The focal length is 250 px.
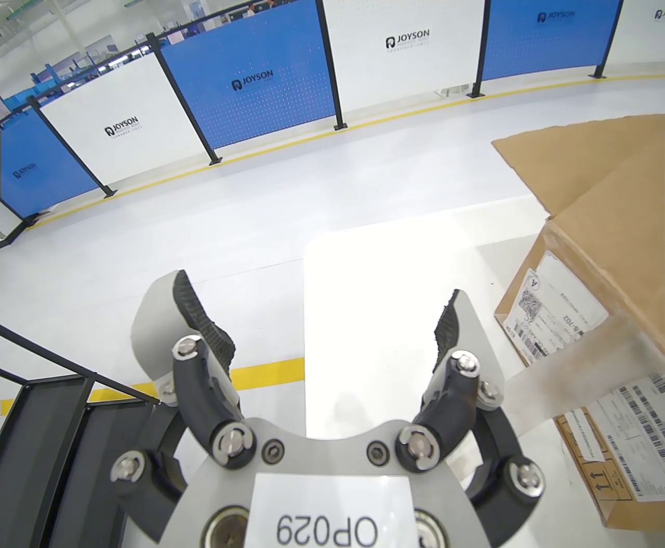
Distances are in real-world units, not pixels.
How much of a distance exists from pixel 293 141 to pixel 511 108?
214.1 cm

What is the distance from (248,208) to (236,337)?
1144 millimetres

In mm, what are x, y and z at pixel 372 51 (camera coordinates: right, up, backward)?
(437, 2062, -2119)

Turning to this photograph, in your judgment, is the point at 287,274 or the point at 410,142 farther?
the point at 410,142

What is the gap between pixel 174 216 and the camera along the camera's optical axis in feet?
6.99

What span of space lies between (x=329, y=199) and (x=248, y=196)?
2.447ft

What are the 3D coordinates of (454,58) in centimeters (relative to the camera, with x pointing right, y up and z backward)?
(122.6, 209.5, -218.7)

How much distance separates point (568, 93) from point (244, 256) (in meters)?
3.48

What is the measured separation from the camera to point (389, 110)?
2561 mm

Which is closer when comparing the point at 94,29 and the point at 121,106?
the point at 121,106

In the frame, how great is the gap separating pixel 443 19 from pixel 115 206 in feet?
11.97

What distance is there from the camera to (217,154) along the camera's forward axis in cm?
275.6

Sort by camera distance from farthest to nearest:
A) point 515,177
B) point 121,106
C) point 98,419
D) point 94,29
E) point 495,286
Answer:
point 94,29, point 121,106, point 515,177, point 98,419, point 495,286

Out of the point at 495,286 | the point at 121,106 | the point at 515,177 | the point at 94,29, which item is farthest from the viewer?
the point at 94,29

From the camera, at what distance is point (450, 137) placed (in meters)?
2.06

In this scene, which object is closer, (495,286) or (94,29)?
(495,286)

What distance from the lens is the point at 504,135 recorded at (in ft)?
6.33

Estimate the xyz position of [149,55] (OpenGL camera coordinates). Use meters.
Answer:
(-1.518, 1.963, -1.983)

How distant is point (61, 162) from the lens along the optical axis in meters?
2.52

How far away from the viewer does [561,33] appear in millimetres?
2001

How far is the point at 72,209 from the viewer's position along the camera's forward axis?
283.2cm

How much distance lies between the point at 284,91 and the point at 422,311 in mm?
2733

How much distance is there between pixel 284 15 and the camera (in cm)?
188.6
